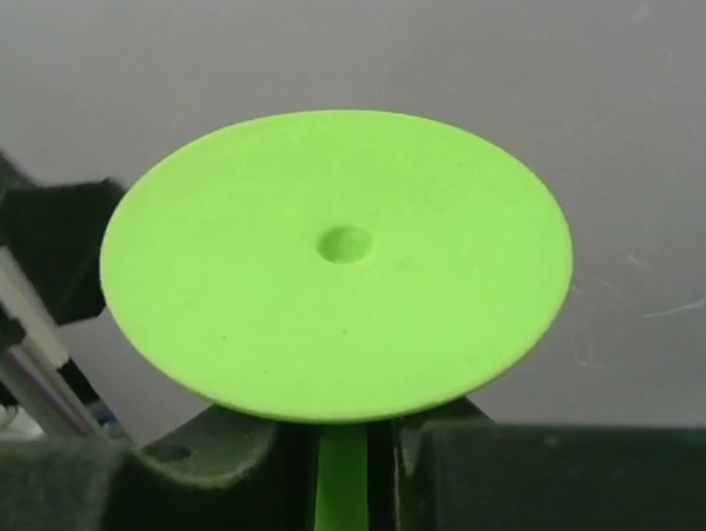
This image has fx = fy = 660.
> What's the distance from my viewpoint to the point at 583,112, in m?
about 0.525 m
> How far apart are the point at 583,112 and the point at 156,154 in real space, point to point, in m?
about 0.356 m
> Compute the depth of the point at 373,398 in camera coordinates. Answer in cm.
about 8.4 cm
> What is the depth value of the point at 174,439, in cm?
about 7.8 cm
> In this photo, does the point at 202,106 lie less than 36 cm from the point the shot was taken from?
no
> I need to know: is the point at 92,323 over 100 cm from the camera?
no
